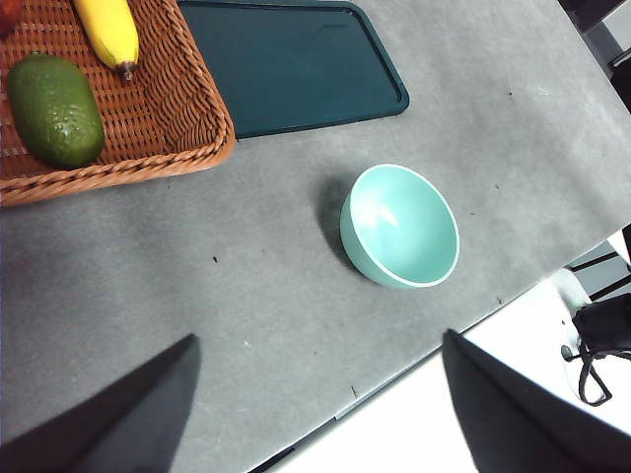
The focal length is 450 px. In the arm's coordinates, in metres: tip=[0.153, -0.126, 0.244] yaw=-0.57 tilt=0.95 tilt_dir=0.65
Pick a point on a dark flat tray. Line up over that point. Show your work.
Dark flat tray: at (287, 64)
Spot straight below the gripper: (180, 432)
Offset right in the image: about 0.054 m
Offset up in the image: about 0.366 m
Image right, in the arm's axes = (cos(yaw), sin(yaw)) = (cos(-0.57), sin(-0.57)) = (0.842, -0.540)
Image up, in the arm's axes = (-sin(yaw), cos(yaw)) = (0.540, 0.842)
Move = offset right * image right + offset up * image up = 0.054 * (0.842, -0.540) + 0.366 * (0.540, 0.842) = (0.243, 0.279) m
Target = tip + move = (0.153, -0.126) + (0.243, 0.279) = (0.396, 0.153) m
Distance to move = sqrt(0.243^2 + 0.279^2) = 0.370 m
Lined up to begin with (within 0.02 m)? 0.370 >= 0.02, so no
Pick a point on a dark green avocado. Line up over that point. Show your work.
Dark green avocado: at (54, 109)
Spot straight below the gripper: (180, 432)
Offset right in the image: about -0.118 m
Offset up in the image: about 0.176 m
Image right, in the arm's axes = (cos(yaw), sin(yaw)) = (cos(-0.57), sin(-0.57)) = (0.842, -0.540)
Image up, in the arm's axes = (-sin(yaw), cos(yaw)) = (0.540, 0.842)
Move = offset right * image right + offset up * image up = -0.118 * (0.842, -0.540) + 0.176 * (0.540, 0.842) = (-0.004, 0.212) m
Target = tip + move = (0.153, -0.126) + (-0.004, 0.212) = (0.149, 0.086) m
Distance to move = sqrt((-0.004)^2 + 0.212^2) = 0.212 m
Lined up to begin with (within 0.02 m)? 0.212 >= 0.02, so no
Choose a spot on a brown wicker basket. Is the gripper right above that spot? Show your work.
Brown wicker basket: at (169, 129)
Spot straight below the gripper: (180, 432)
Offset right in the image: about -0.049 m
Offset up in the image: about 0.224 m
Image right, in the arm's axes = (cos(yaw), sin(yaw)) = (cos(-0.57), sin(-0.57)) = (0.842, -0.540)
Image up, in the arm's axes = (-sin(yaw), cos(yaw)) = (0.540, 0.842)
Move = offset right * image right + offset up * image up = -0.049 * (0.842, -0.540) + 0.224 * (0.540, 0.842) = (0.080, 0.215) m
Target = tip + move = (0.153, -0.126) + (0.080, 0.215) = (0.233, 0.089) m
Distance to move = sqrt(0.080^2 + 0.215^2) = 0.229 m
Lined up (within 0.02 m)? 0.229 >= 0.02, so no
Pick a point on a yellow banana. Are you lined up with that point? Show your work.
Yellow banana: at (109, 33)
Spot straight below the gripper: (180, 432)
Offset right in the image: about -0.104 m
Offset up in the image: about 0.270 m
Image right, in the arm's axes = (cos(yaw), sin(yaw)) = (cos(-0.57), sin(-0.57)) = (0.842, -0.540)
Image up, in the arm's axes = (-sin(yaw), cos(yaw)) = (0.540, 0.842)
Move = offset right * image right + offset up * image up = -0.104 * (0.842, -0.540) + 0.270 * (0.540, 0.842) = (0.058, 0.284) m
Target = tip + move = (0.153, -0.126) + (0.058, 0.284) = (0.211, 0.158) m
Distance to move = sqrt(0.058^2 + 0.284^2) = 0.290 m
Lined up (within 0.02 m)? 0.290 >= 0.02, so no
